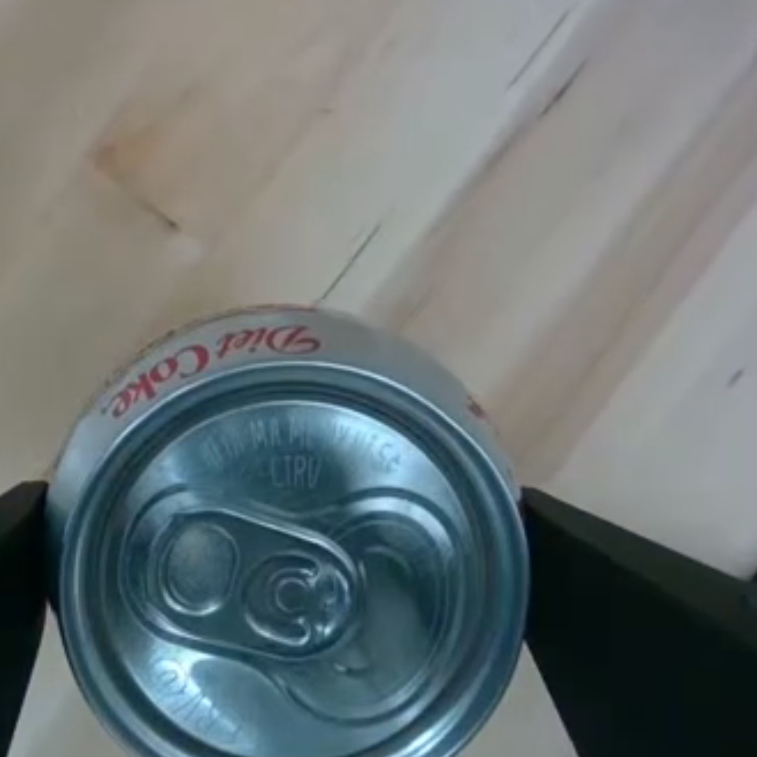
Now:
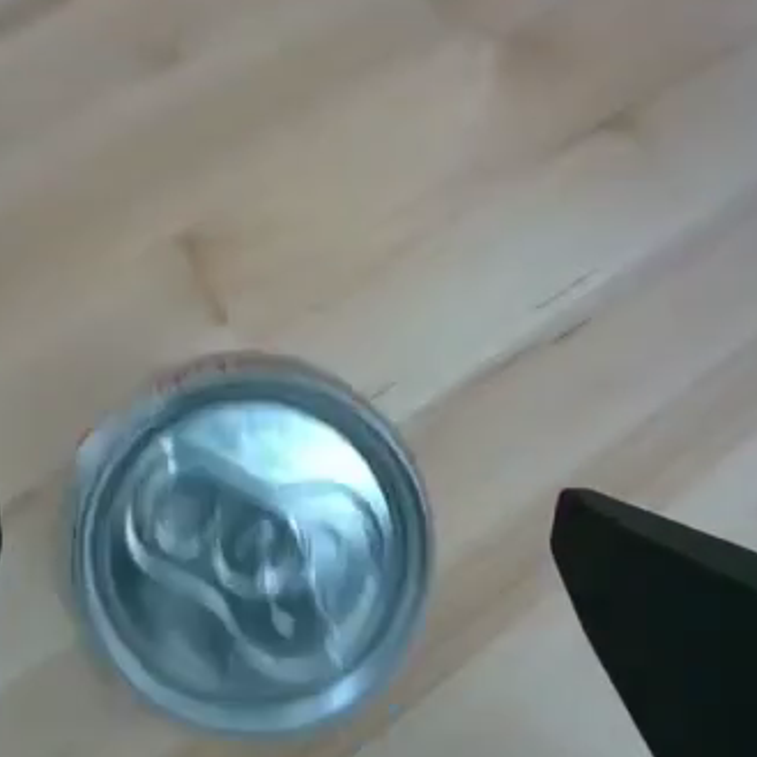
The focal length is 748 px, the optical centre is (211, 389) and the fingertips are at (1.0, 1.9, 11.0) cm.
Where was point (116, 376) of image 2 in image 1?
[90, 333]
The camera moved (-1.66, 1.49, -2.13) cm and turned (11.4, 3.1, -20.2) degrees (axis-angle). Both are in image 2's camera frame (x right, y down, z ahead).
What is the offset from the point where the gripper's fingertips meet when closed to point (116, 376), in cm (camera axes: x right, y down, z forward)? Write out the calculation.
Match in image 1: (90, 333)
Lens distortion: small
Without the rotation = (90, 333) rotated by (-11.4, -3.1, 20.2) degrees = (50, 433)
Shift in x = 50 - 116 = -66 px
Pixels from centre = 50 - 211 = -161 px
Depth = (focal length * move right - pixels from centre * move ahead) / shift = (748 * (-1.66) - (-161) * (-2.13)) / (-66) = (-1241.68 - 342.93) / (-66) = -1584.61 / (-66) = 24.0 cm
Right of the camera = (x - centre x) * depth / focal length = (116 - 211) * 24.0 / 748 = -3.0 cm
Down from the camera = (y - centre y) * depth / focal length = (376 - 389) * 24.0 / 748 = -0.4 cm
Offset = (right, down, depth) - fingertips = (-3.0, -0.4, 24.0) - (1.0, 1.9, 11.0) = (-4.0, -2.3, 13.0) cm
Between the fingers? no
